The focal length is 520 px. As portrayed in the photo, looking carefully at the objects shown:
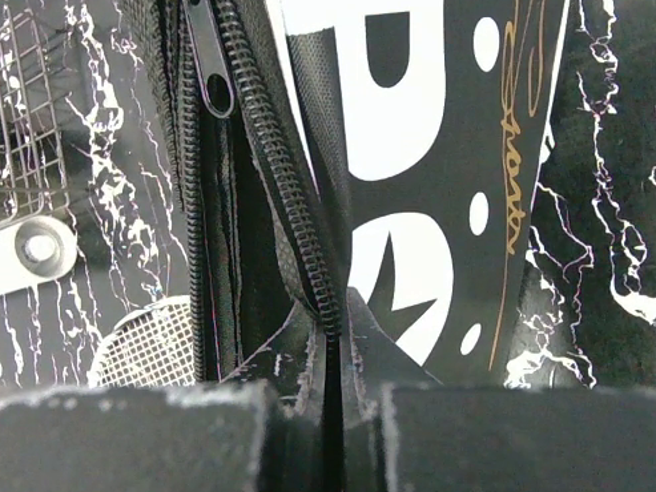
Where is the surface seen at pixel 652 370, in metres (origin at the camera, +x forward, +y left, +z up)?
(0.303, -0.192, -0.074)

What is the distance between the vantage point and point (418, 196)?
0.171m

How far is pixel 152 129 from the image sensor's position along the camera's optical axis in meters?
0.487

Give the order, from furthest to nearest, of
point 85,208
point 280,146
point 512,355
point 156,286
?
1. point 85,208
2. point 156,286
3. point 512,355
4. point 280,146

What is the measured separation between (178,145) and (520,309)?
0.282 metres

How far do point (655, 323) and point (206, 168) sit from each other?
295mm

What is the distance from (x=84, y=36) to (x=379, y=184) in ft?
1.627

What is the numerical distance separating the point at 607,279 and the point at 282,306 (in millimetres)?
261

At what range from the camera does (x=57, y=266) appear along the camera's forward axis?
1.756ft

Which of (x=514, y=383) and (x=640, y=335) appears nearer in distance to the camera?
(x=640, y=335)

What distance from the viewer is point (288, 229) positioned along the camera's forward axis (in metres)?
0.109

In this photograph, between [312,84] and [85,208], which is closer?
[312,84]

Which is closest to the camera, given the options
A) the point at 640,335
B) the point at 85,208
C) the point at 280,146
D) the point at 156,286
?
the point at 280,146

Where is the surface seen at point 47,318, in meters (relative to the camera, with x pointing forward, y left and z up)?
(0.582, 0.310, -0.080)

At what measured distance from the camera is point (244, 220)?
11.6 cm

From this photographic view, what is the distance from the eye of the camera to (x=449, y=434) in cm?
3.3

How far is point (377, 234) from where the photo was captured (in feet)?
0.518

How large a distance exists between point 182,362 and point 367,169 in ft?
1.280

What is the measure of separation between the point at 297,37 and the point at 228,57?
19 mm

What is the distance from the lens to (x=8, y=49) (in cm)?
58.5

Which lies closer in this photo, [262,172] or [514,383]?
[262,172]

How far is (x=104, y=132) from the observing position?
1.705 ft

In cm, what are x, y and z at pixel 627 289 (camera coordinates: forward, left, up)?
(30.7, -17.9, -2.6)
